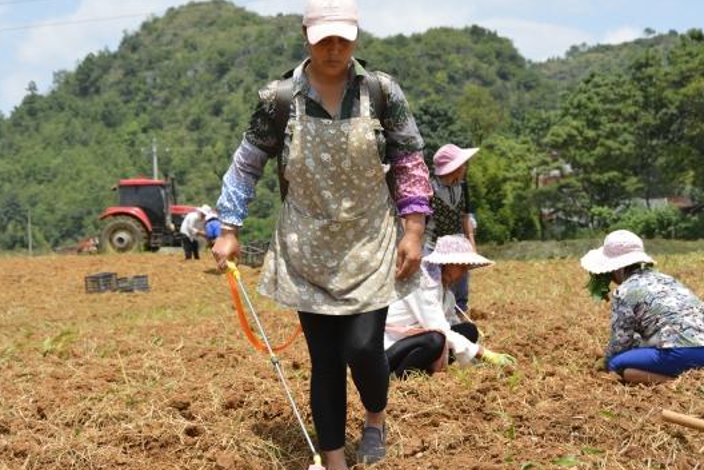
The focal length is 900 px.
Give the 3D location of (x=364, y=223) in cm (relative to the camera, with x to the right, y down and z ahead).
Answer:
(4, -4, 318)

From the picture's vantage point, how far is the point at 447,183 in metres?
6.33

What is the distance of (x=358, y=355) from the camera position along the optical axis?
3.14m

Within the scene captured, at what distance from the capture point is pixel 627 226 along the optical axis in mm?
29391

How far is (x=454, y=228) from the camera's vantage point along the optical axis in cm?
634

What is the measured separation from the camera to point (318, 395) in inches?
130

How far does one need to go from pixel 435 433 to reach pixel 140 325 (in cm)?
532

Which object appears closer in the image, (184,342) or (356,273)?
(356,273)

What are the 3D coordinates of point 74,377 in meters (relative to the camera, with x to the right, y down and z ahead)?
(-1.52, 0.78, 4.90)

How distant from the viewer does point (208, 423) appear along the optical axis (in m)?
3.77

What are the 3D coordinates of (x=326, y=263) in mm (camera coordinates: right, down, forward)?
(-92, 101, 3161)

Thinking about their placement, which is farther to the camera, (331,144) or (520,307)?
(520,307)

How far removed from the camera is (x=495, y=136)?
41283 millimetres

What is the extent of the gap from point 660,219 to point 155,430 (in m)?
28.1

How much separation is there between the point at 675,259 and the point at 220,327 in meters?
9.29

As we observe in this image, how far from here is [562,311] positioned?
748cm

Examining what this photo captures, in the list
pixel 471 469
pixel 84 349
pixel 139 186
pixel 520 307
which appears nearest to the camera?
pixel 471 469

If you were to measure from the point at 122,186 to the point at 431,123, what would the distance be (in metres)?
19.8

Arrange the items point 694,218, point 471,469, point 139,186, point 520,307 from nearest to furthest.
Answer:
point 471,469, point 520,307, point 139,186, point 694,218

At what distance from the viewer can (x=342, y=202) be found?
314 centimetres

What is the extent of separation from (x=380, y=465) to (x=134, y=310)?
880 cm

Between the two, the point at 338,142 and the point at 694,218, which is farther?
the point at 694,218

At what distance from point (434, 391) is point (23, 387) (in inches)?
83.7
